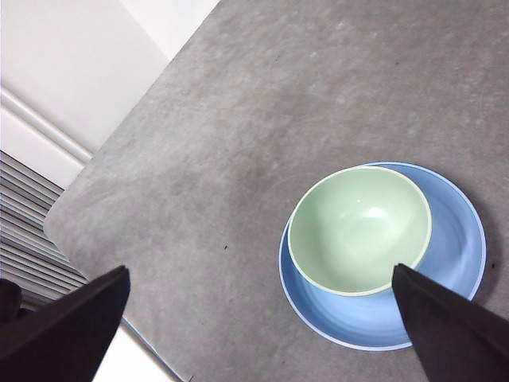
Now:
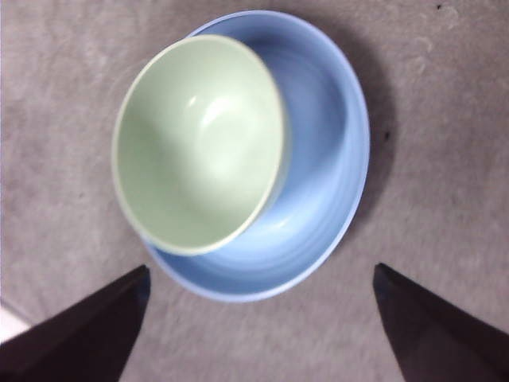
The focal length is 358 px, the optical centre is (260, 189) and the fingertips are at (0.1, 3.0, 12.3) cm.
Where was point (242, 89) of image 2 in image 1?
[393, 206]
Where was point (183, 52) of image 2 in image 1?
[362, 171]
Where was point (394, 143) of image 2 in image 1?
[498, 272]
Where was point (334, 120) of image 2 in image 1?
[454, 245]
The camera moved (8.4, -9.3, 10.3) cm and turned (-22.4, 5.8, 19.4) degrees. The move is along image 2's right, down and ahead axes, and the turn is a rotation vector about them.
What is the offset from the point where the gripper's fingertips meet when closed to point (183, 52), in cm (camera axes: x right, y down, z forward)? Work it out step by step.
Same point in image 1: (362, 171)
Lens distortion: small
Corrected for the turn = (362, 171) rotated by (22.4, -5.8, -19.4) degrees = (296, -7)
Parallax in x = 296 - 183 = 113 px
Pixels from centre = 296 - 260 = 36 px
Depth = (focal length * move right - pixels from centre * move ahead) / parallax = (358 * 8.4 - 36 * 10.3) / 113 = (3007.2 - 370.8) / 113 = 2636.4 / 113 = 23.3 cm
Right of the camera = (x - centre x) * depth / focal length = (183 - 260) * 23.3 / 358 = -5.0 cm
Down from the camera = (y - centre y) * depth / focal length = (52 - 189) * 23.3 / 358 = -8.9 cm
Offset = (right, down, depth) - fingertips = (-5.0, -8.9, 23.3) - (0.1, 3.0, 12.3) = (-5.1, -11.9, 11.0) cm
Would closing now pinch that exact spot? no
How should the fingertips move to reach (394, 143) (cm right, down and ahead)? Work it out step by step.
Same point in image 1: (498, 272)
Lens distortion: small
Corrected for the turn = (498, 272) rotated by (22.4, -5.8, -19.4) degrees = (445, 56)
Parallax in y = 56 - 143 = -87 px
Pixels from centre = 56 - 189 = -133 px
Depth = (focal length * move down - pixels from centre * move ahead) / parallax = (358 * (-9.3) - (-133) * 10.3) / (-87) = (-3329.4 - (-1369.9)) / (-87) = -1959.5 / (-87) = 22.5 cm
Right of the camera = (x - centre x) * depth / focal length = (394 - 260) * 22.5 / 358 = 8.4 cm
Down from the camera = (y - centre y) * depth / focal length = (143 - 189) * 22.5 / 358 = -2.9 cm
Offset = (right, down, depth) - fingertips = (8.4, -2.9, 22.5) - (0.1, 3.0, 12.3) = (8.3, -5.9, 10.2) cm
Would closing now pinch that exact spot? no
